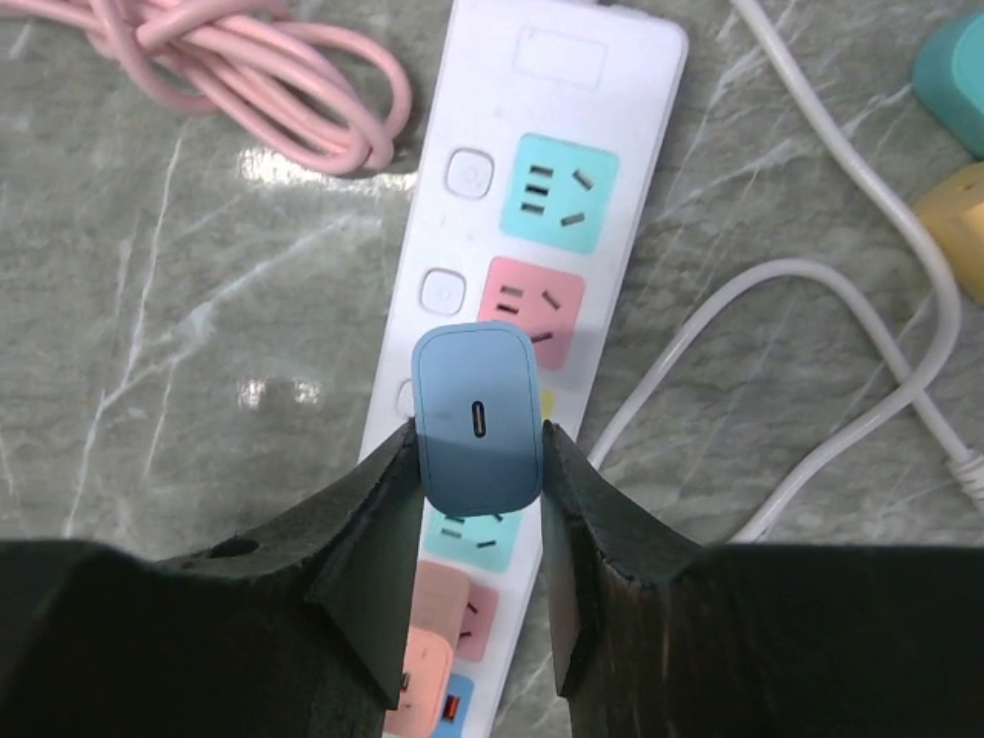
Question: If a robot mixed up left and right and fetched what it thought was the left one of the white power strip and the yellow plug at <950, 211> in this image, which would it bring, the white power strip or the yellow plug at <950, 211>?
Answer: the yellow plug

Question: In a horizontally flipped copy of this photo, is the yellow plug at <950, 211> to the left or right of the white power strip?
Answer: left

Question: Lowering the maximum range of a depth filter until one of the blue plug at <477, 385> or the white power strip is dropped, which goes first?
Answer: the white power strip

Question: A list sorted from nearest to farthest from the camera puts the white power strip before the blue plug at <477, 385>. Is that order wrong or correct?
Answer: wrong

